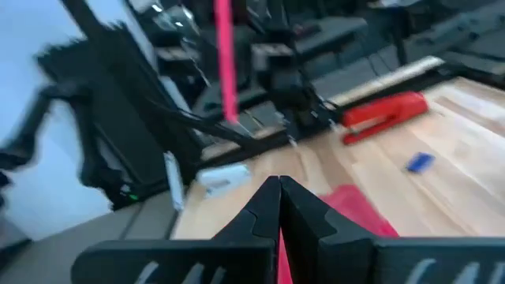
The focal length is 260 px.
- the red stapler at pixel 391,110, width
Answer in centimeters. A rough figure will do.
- Roughly 6 cm.
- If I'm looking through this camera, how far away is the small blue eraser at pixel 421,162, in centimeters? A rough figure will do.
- The small blue eraser at pixel 421,162 sits about 41 cm away.
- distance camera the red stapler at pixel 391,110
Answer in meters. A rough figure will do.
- It's 0.52 m away.
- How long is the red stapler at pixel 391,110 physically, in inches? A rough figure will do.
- Looks like 6 in.
